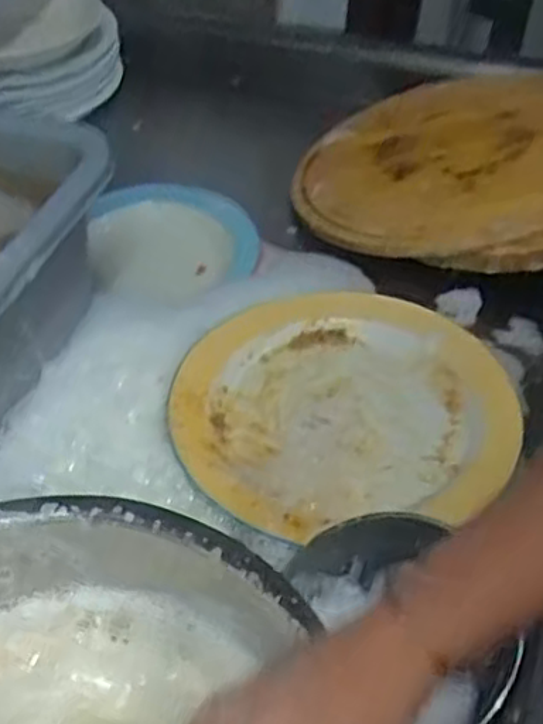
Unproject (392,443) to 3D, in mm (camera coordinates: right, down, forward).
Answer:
(89, 63, 638)

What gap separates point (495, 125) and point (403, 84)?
192 millimetres

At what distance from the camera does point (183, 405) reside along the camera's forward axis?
0.639m

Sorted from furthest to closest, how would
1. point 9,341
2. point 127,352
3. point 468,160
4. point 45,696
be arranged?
point 468,160 > point 127,352 > point 9,341 > point 45,696

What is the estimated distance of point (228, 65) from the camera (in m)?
1.068

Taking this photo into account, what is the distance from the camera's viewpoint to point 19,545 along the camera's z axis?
0.492 meters

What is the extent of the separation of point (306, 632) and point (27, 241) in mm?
306

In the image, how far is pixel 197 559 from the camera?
48.5cm

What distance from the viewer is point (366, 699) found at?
37.0cm

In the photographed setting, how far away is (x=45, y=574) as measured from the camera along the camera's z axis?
1.673ft

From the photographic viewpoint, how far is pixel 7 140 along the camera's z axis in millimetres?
690

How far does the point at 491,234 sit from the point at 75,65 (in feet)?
1.760

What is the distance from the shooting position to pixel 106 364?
2.219 ft

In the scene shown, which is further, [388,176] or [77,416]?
[388,176]

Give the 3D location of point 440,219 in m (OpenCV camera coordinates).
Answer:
(0.144, -0.120, 0.776)

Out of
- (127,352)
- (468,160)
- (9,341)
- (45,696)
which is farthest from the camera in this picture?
(468,160)

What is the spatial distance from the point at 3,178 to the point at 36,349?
14.9 centimetres

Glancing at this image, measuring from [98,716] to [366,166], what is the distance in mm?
604

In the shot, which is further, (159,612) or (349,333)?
(349,333)

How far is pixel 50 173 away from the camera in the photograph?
667mm

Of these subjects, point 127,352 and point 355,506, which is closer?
point 355,506

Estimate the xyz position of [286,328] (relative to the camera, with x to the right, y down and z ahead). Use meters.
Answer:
(0.010, -0.025, 0.704)

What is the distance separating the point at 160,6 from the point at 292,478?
683 millimetres
